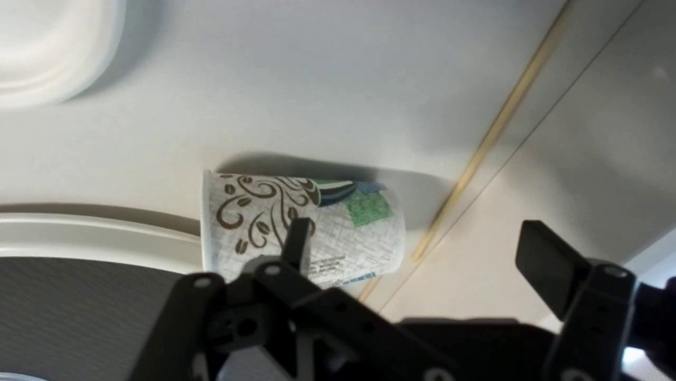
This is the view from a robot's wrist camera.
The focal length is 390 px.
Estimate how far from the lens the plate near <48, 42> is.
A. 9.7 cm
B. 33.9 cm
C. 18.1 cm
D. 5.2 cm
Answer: C
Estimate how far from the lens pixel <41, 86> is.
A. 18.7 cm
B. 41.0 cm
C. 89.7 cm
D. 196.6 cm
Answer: A
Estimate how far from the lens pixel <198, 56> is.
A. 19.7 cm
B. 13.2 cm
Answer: A
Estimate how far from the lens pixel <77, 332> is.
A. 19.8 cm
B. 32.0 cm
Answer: B
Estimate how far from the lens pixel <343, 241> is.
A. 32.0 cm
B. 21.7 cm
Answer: B
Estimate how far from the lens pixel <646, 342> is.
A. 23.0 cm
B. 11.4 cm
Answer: B
